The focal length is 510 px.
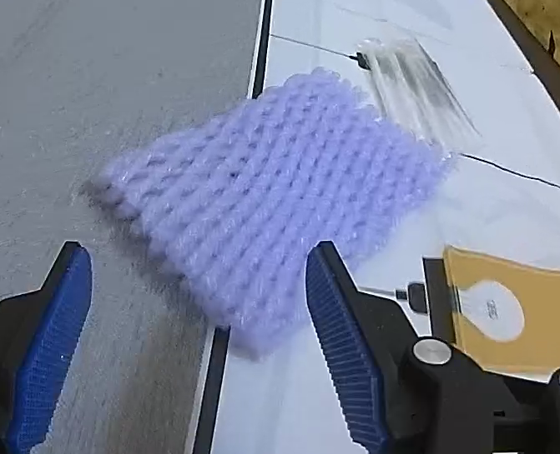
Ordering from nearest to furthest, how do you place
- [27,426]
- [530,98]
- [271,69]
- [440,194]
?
[27,426], [440,194], [271,69], [530,98]

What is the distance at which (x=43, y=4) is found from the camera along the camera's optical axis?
234 mm

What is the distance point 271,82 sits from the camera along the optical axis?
253mm

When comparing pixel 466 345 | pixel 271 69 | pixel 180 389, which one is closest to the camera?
pixel 180 389

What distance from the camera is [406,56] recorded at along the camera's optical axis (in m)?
0.316

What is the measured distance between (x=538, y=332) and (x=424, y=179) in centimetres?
8.9

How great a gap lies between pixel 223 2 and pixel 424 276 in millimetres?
204

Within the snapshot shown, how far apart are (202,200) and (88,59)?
0.104 meters

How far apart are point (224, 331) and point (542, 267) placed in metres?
0.158

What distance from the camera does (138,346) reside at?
14.8 cm

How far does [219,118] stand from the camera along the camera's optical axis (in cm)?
20.4

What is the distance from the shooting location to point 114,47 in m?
0.230

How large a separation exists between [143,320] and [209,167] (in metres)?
0.061

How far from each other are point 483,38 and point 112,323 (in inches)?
14.85

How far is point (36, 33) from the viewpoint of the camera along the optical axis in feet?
0.716

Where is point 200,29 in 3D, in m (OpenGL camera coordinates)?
(-0.042, 0.107, -0.264)

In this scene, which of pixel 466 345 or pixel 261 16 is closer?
pixel 466 345

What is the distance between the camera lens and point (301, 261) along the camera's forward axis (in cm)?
17.8

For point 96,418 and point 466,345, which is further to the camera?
point 466,345

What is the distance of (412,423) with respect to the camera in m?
0.076

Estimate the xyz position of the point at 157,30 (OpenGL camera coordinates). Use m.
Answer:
(-0.064, 0.103, -0.251)

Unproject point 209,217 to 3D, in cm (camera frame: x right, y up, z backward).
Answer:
(-2.3, 0.3, -16.9)

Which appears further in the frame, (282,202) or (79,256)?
(282,202)
